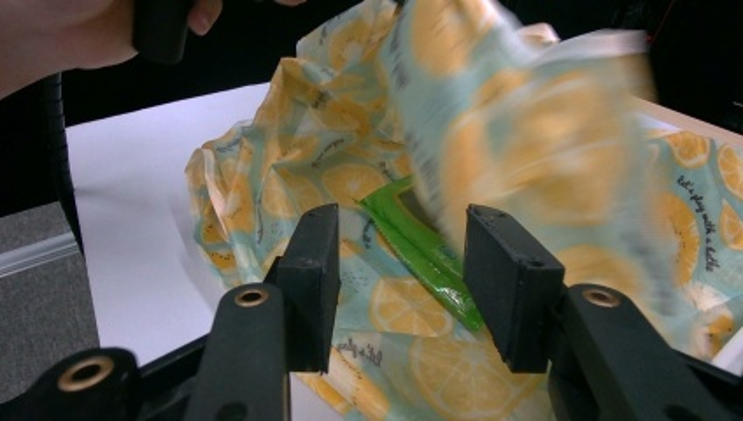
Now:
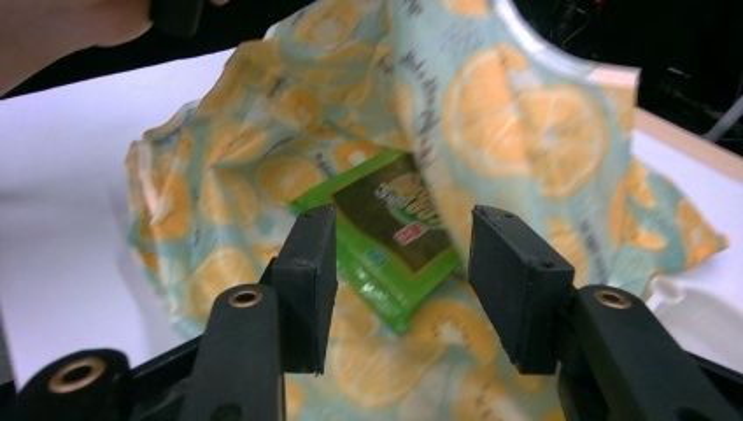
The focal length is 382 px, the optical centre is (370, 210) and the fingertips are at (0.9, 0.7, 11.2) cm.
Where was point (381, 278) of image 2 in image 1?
[453, 273]
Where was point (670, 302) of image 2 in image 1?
out of view
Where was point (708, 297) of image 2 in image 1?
out of view
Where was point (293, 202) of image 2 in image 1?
[360, 202]
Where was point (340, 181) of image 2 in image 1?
[403, 184]
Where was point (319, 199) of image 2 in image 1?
[387, 199]
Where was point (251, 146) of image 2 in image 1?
[306, 149]
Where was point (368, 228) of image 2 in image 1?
[435, 226]
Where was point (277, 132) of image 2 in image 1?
[328, 136]
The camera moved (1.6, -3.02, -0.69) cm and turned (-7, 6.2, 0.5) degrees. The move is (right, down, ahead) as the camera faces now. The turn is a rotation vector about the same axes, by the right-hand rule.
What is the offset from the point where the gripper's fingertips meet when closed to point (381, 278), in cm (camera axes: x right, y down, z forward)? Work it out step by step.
Match in image 1: (453, 273)
Lens distortion: small
Without the rotation = (453, 273) rotated by (7, -6.2, -0.5) degrees = (410, 225)
Parallax in y = 225 − 278 = -53 px
Pixels from centre = 225 − 210 = 15 px
Depth = (focal length × move down − pixels from centre × move ahead) / parallax = (382 × (-3.02) − 15 × (-0.69)) / (-53) = (-1153.64 − (-10.35)) / (-53) = -1143.29 / (-53) = 21.6 cm
Right of the camera = (x − centre x) × depth / focal length = (381 − 370) × 21.6 / 382 = 0.6 cm
Down from the camera = (y − centre y) × depth / focal length = (278 − 210) × 21.6 / 382 = 3.8 cm
Offset = (right, down, depth) − fingertips = (0.6, 3.8, 21.6) − (0.9, 0.7, 11.2) = (-0.3, 3.1, 10.4) cm
Between the fingers? no
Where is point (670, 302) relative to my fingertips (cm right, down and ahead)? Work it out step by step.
Match in image 1: out of view, so can't triangulate
Depth ≈ 20.3 cm
Right of the camera ≈ 16.1 cm
Down from the camera ≈ 5.0 cm
Offset = (right, down, depth) − fingertips = (16.1, 5.0, 20.3) − (0.9, 0.7, 11.2) = (15.2, 4.3, 9.1) cm
Between the fingers? no
